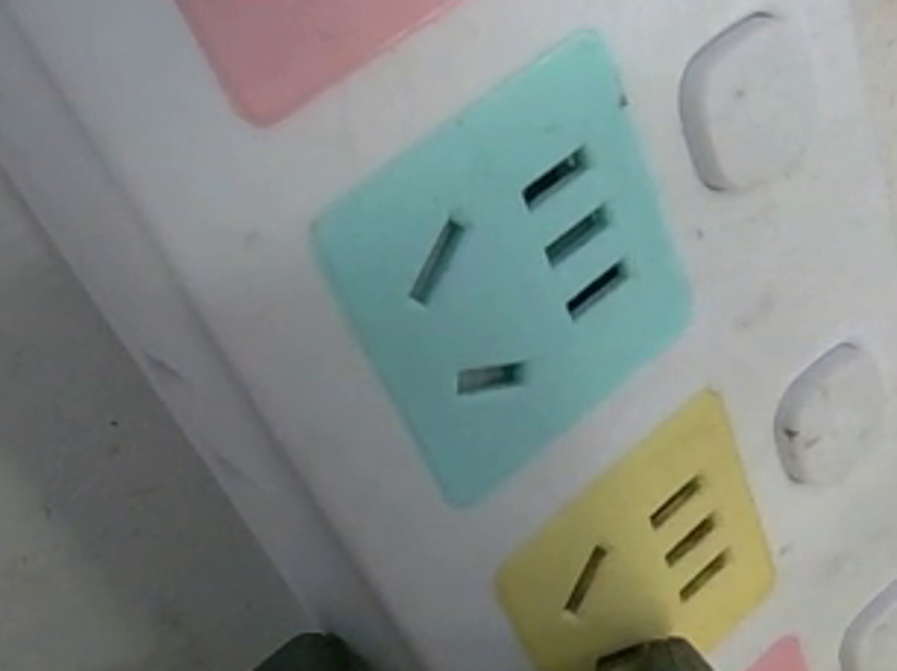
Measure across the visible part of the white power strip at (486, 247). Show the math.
Physical span ≈ 7.9 cm
Edges: (196, 444), (849, 3)
Apparent span = √((849 - 196)² + (444 - 3)²) = 788 px
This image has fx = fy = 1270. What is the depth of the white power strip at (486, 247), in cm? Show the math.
Distance = focal length × physical span / apparent span = 1270 × 7.9 / 788 = 12.7 cm
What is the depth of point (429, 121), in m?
0.105
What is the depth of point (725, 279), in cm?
13.3
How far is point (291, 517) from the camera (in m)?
0.122
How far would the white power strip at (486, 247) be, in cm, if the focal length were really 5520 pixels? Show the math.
Distance = focal length × physical span / apparent span = 5520 × 7.9 / 788 = 55.3 cm
